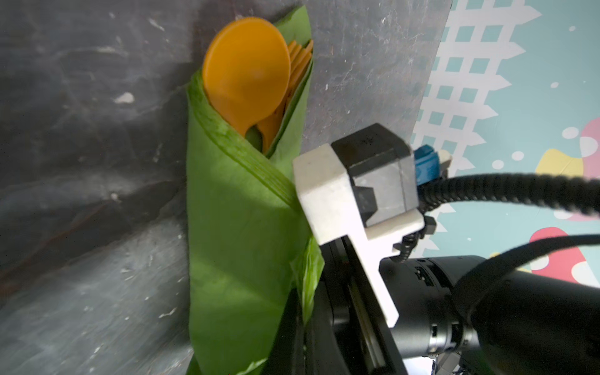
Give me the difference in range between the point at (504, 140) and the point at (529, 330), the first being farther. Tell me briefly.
Close to 38.5 cm.

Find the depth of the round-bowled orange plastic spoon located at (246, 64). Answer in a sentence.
It's roughly 9.4 cm from the lens.

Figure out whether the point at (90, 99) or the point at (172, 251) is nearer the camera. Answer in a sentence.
Pretty sure it's the point at (90, 99).

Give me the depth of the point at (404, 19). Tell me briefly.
About 25.8 cm.

